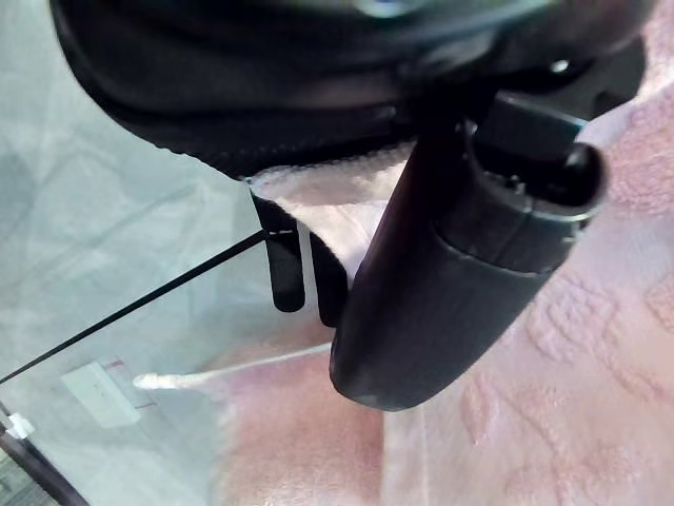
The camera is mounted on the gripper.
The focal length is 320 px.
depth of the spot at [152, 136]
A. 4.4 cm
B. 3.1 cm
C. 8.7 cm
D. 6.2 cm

D

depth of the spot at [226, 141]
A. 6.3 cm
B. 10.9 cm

A

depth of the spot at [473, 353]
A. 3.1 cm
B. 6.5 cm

B

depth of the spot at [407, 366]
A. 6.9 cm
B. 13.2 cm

A

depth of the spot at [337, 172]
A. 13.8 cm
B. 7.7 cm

B

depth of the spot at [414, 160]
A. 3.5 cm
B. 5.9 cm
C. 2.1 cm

B

